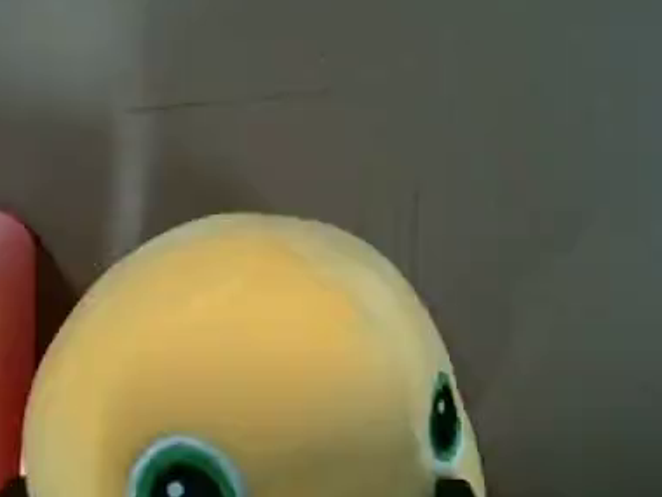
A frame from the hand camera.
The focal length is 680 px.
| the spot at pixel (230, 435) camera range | 11.6 cm |
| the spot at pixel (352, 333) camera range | 12.4 cm |
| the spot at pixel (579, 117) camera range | 20.2 cm |
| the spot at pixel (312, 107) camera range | 19.8 cm |
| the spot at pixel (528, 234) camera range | 21.3 cm |
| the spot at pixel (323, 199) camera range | 20.7 cm |
